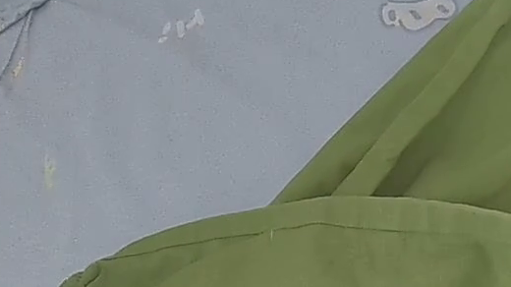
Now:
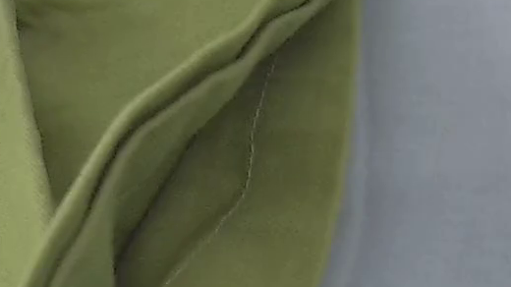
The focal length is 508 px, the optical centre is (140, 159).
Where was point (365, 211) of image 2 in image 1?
out of view
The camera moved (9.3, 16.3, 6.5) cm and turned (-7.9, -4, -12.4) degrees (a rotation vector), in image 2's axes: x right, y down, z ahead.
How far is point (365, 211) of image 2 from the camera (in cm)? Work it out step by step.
In image 1: out of view, so can't triangulate
Depth by eye ≈ 10.1 cm
